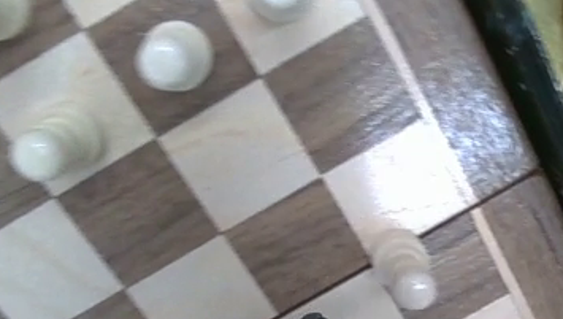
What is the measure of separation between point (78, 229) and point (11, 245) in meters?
0.017

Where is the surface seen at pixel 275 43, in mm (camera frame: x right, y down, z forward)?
(-1, -28, 177)

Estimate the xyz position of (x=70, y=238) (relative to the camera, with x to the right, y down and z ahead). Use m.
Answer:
(-0.054, 0.021, 0.187)

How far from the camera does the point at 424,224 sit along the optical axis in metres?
0.187

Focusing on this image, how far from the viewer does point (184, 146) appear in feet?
0.597

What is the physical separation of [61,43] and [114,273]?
0.059 meters

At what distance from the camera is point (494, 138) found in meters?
0.182

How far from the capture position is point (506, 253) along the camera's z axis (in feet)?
0.619

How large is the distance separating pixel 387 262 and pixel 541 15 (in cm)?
8.4

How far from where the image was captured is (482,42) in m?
0.177

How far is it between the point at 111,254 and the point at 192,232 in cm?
2.2

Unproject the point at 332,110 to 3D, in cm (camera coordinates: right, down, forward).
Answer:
(1.4, -1.2, 18.0)

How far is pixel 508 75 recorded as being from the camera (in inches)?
6.87

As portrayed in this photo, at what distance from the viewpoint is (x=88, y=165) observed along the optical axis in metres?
0.182

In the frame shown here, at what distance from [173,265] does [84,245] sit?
0.023 metres

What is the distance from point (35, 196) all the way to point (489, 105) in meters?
0.119

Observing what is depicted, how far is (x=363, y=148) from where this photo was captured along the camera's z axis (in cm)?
18.2

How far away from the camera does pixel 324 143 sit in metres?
0.182
